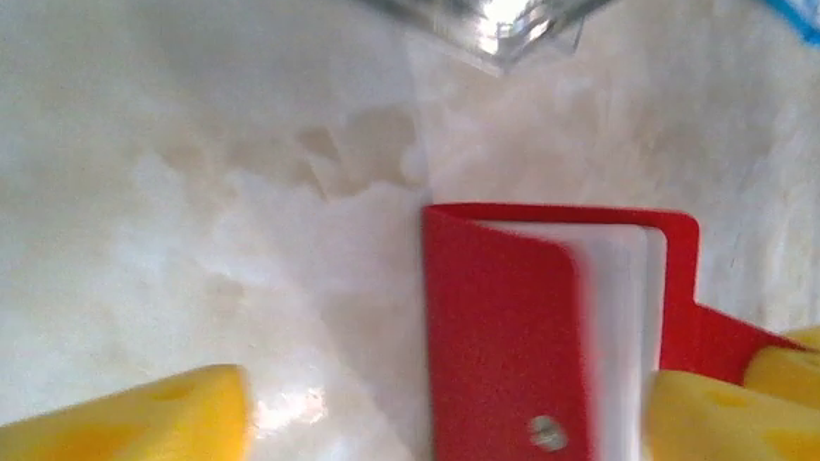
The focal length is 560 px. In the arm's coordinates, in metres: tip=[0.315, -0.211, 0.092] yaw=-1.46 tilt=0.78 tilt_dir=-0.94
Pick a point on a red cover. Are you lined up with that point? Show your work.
Red cover: pixel (509, 365)
Going straight down, the gripper lands at: (259, 296)
Gap right in the picture ≈ 0.050 m
Gap up in the picture ≈ -0.018 m
Picture right, in the arm's axes = (cos(yaw), sin(yaw)) = (cos(-1.46), sin(-1.46)) = (0.111, -0.994)
Picture up, in the arm's axes = (-sin(yaw), cos(yaw)) = (0.994, 0.111)
Move = gap right × picture right + gap up × picture up = 0.050 × (0.111, -0.994) + (-0.018) × (0.994, 0.111) = (-0.012, -0.052) m
Goal = tip + move = (0.315, -0.211) + (-0.012, -0.052) = (0.303, -0.263) m
Length of the move = √((-0.012)² + (-0.052)²) = 0.053 m
Lined up (within 0.02 m)? 0.053 ≥ 0.02, so no
